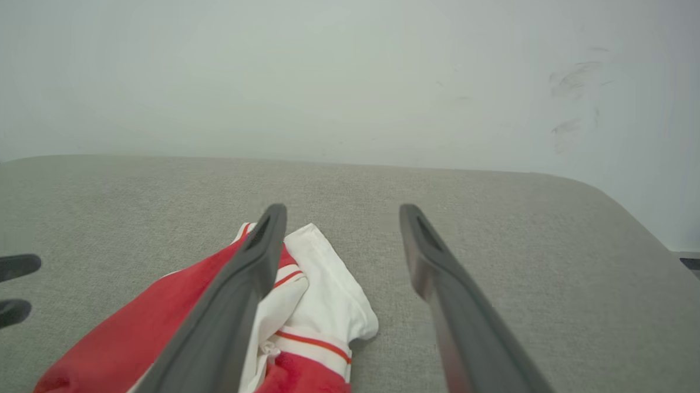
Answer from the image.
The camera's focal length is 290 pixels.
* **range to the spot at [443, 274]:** 8 centimetres.
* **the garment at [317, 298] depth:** 23 centimetres.
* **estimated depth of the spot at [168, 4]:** 49 centimetres.
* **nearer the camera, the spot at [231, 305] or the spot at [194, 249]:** The spot at [231, 305].
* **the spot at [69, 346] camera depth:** 21 centimetres.
